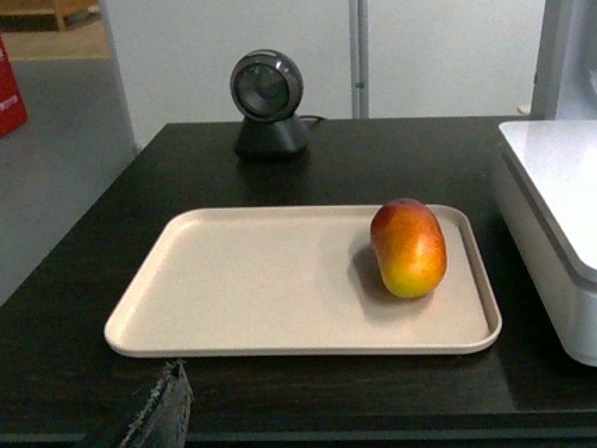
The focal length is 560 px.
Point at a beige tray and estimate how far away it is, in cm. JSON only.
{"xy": [253, 282], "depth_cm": 49.2}
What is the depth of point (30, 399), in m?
0.384
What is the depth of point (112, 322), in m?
0.434
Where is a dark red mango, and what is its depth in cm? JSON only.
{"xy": [407, 249], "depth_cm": 44.2}
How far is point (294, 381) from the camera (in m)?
0.394
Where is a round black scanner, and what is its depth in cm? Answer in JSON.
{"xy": [267, 101], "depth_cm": 71.5}
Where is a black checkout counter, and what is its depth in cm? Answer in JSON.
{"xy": [323, 387], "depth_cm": 39.0}
